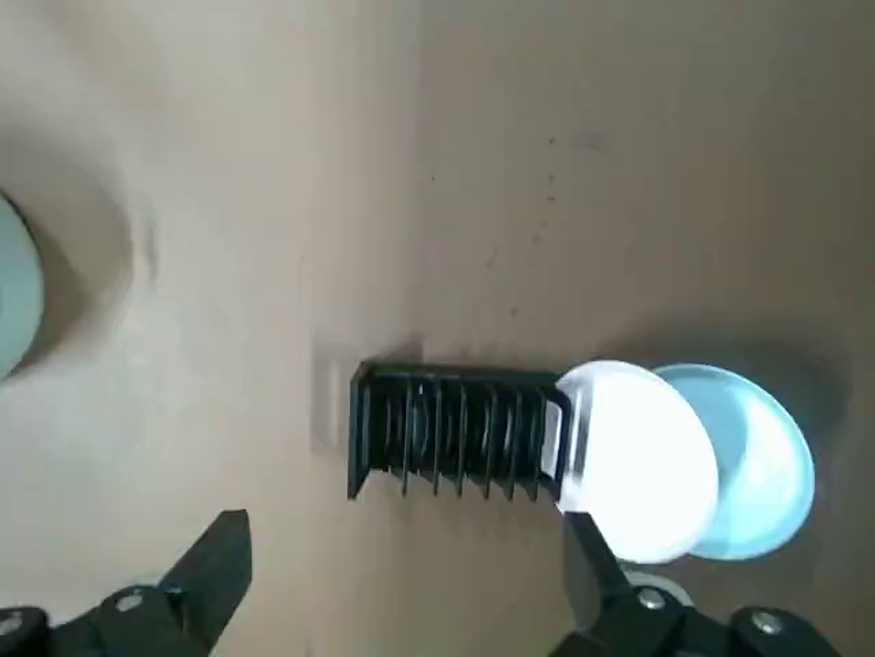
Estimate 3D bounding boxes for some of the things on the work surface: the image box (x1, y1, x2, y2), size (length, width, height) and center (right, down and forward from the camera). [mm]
1. black dish rack: [347, 361, 573, 501]; [216, 126, 60]; [24, 103, 538] mm

